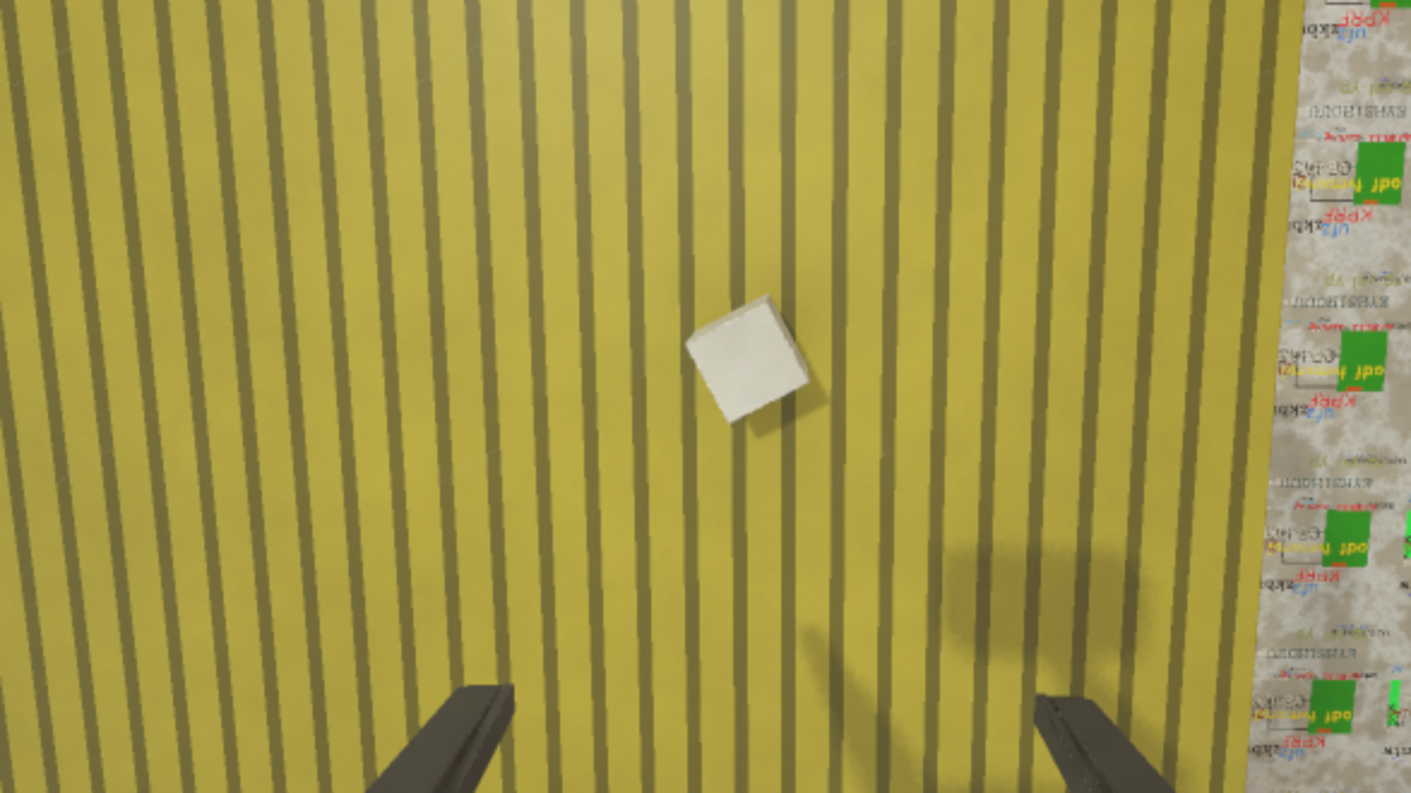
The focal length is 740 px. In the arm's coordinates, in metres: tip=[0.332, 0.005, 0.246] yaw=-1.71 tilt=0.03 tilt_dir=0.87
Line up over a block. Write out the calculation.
Block: at (748, 359)
Spot straight below the gripper: (780, 405)
Gap right in the picture ≈ -0.011 m
Gap up in the picture ≈ 0.024 m
Picture right, in the arm's axes = (cos(yaw), sin(yaw)) = (cos(-1.71), sin(-1.71)) = (-0.139, -0.990)
Picture up, in the arm's axes = (-sin(yaw), cos(yaw)) = (0.990, -0.139)
Move = gap right * picture right + gap up * picture up = -0.011 * (-0.139, -0.990) + 0.024 * (0.990, -0.139) = (0.025, 0.008) m
Target = tip + move = (0.332, 0.005) + (0.025, 0.008) = (0.357, 0.013) m
Distance to move = sqrt(0.025^2 + 0.008^2) = 0.026 m
Lined up before moving (within 0.02 m)? 0.026 >= 0.02, so no
